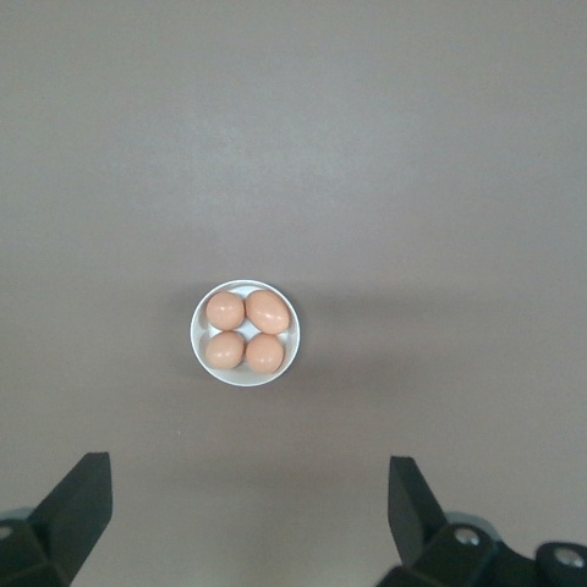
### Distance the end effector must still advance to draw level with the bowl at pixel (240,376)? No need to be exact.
37 centimetres.

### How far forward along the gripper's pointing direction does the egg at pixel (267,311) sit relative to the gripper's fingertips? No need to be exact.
35 centimetres.

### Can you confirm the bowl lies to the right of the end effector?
No.

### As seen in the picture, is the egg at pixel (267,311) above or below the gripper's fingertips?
Above.

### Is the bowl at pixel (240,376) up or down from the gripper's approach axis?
Down.

